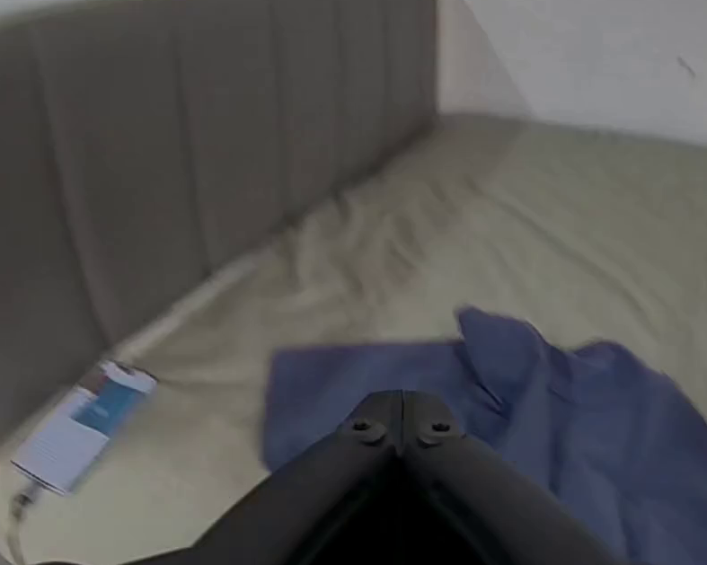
depth of pixel <546, 50>
Report lengths in millimetres. No need to be exact. Answer in JSON. -> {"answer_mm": 1010}
Say whether pixel <205, 303> is located less than 990 mm from the camera that shot this. Answer in JSON. -> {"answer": true}
Looking at this photo, what's the depth of pixel <209, 310>? Report lengths in millimetres. No need to be exact. Answer in JSON. -> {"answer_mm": 571}
depth of pixel <640, 284>
Report lengths in millimetres. No need to be exact. Answer in JSON. -> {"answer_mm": 549}
Estimate depth: pixel <499, 340>. Report lengths in millimetres. No need to be exact. Answer in JSON. -> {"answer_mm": 447}
Checking: how far is pixel <214, 489> from my camera right now? Report lengths in millimetres. No need to be exact. Answer in JSON. -> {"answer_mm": 382}
